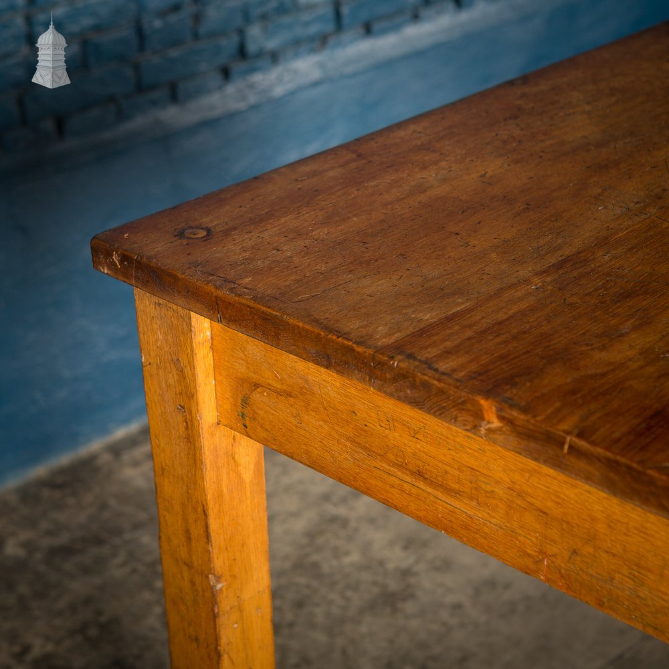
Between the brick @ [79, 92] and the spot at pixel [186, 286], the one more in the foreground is the spot at pixel [186, 286].
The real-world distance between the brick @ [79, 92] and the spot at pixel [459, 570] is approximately 1.09 meters.
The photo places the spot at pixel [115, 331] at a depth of 2.92 meters.
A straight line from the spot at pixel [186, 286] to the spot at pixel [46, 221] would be 1.12 meters long.
